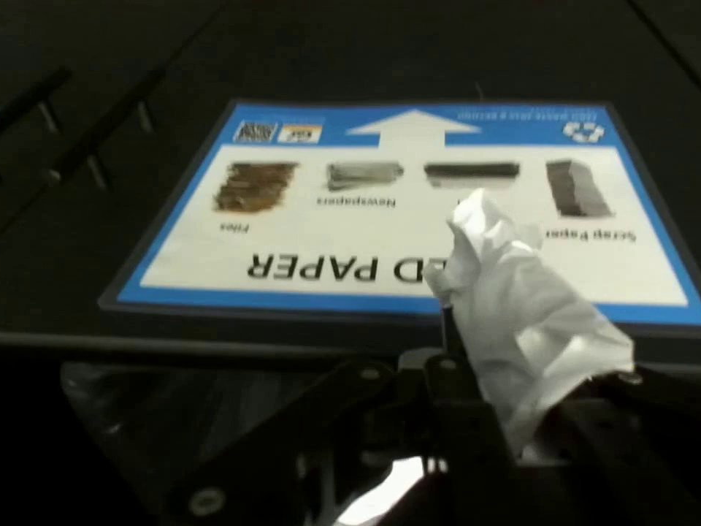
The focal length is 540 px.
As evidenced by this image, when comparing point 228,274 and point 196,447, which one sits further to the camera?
point 196,447

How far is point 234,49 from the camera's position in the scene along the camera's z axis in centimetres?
55.3

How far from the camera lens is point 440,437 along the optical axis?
0.305 feet

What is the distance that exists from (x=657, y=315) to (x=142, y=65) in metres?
0.496

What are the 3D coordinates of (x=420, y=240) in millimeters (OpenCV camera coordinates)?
(40, -13, 301)

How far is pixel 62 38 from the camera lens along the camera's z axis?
2.005 ft

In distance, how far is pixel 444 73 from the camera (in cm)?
47.8

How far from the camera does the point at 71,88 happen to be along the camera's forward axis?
49.7 cm

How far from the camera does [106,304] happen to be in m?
0.279

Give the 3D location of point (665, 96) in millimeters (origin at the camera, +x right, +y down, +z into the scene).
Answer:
(251, -133, 419)

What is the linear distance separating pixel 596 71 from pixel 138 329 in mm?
425

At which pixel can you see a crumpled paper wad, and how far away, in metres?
(522,315), 0.136 metres

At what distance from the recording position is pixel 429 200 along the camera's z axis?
0.330 m

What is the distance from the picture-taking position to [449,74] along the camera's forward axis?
0.475m

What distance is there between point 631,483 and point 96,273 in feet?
0.932

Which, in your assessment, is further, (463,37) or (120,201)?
(463,37)

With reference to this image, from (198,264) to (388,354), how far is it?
122 mm
